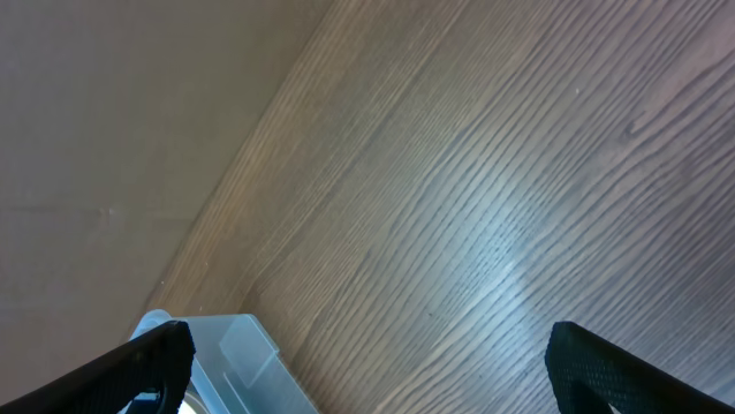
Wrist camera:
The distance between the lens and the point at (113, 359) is 7 cm.
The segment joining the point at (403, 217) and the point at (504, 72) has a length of 18 cm.
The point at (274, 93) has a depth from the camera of 51 cm.
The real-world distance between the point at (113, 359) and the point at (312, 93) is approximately 45 cm.
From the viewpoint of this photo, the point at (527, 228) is 35 cm away.
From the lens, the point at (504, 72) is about 37 cm away.
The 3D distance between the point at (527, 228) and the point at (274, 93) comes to 37 cm.
